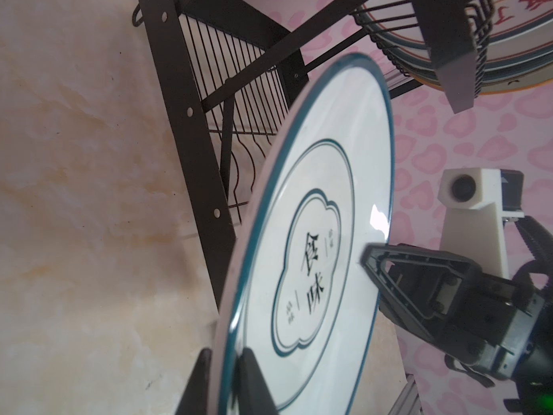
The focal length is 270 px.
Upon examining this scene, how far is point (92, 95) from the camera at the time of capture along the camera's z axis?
22.7 cm

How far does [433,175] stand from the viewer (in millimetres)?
781

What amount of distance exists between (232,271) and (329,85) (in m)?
0.075

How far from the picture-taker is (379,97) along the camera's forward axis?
157mm

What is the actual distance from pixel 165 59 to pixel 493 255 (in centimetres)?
32.9

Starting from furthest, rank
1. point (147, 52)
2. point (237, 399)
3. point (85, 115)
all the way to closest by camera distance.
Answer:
point (147, 52), point (85, 115), point (237, 399)

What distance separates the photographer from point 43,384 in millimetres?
155

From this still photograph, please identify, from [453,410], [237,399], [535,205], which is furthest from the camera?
[453,410]

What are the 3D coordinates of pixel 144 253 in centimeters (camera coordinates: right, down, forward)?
(-12.7, 4.2, 23.7)

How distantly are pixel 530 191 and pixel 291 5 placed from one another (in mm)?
623

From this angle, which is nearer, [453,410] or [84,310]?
[84,310]

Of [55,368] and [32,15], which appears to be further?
[32,15]

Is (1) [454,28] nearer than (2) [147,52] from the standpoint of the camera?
Yes

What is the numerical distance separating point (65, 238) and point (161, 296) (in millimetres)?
98

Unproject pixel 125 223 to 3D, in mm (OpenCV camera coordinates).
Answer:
(-141, 14, 227)

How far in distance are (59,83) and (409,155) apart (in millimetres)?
810

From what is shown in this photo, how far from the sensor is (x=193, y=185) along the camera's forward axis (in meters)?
0.258

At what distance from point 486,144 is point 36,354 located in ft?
2.917

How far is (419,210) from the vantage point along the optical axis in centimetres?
79.3

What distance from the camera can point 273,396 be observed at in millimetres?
123

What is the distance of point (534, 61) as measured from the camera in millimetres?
264

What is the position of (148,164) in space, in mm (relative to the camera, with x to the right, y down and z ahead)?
(-136, -43, 261)

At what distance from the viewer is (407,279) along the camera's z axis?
0.250 m
